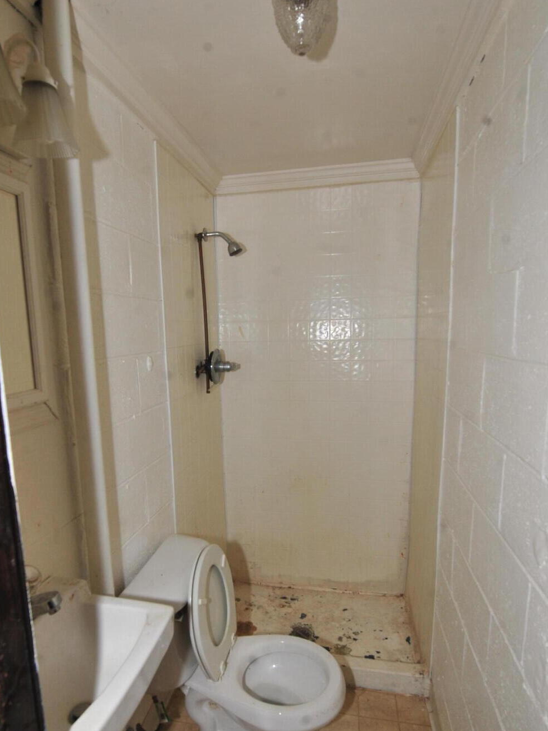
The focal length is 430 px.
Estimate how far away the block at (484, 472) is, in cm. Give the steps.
Opposite edges: (460, 422), (498, 520)
Real size ≈ 29.1 cm
Size in the image = sqrt((498 - 460)^2 + (520 - 422)^2) = 105 px
Distance = focal length * real size / size in the image = 430 * 29.1 / 105 = 119.2 cm
